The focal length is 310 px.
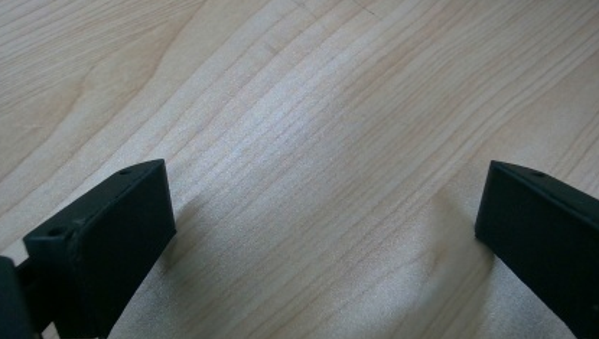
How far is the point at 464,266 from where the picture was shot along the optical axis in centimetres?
9.2

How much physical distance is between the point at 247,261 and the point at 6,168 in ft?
0.29

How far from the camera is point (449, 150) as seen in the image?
0.351 feet

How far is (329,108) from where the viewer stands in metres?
0.11

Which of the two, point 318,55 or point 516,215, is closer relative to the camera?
point 516,215

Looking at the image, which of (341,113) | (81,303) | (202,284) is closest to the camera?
(81,303)

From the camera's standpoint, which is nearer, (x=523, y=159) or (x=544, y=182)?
(x=544, y=182)

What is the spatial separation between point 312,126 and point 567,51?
0.11 m

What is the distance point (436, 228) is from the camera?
9.6 cm

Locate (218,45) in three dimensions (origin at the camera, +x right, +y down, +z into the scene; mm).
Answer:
(-33, -50, 126)

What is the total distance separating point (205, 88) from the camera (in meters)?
0.12

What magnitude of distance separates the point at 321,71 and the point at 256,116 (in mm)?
31

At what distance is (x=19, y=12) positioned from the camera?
13.3 centimetres

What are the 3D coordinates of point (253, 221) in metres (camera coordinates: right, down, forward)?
(-0.014, 0.016, 0.097)

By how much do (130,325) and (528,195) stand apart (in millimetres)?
104

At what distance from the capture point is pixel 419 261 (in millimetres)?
92

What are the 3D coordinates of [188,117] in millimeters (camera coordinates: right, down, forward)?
(-40, -19, 112)

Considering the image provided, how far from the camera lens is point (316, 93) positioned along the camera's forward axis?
116 mm

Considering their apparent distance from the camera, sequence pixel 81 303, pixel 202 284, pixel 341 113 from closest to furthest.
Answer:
pixel 81 303, pixel 202 284, pixel 341 113

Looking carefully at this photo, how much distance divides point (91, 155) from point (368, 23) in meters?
0.12

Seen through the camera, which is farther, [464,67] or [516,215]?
[464,67]

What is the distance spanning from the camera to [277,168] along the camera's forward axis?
0.341 ft

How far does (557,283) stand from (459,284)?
0.03 metres
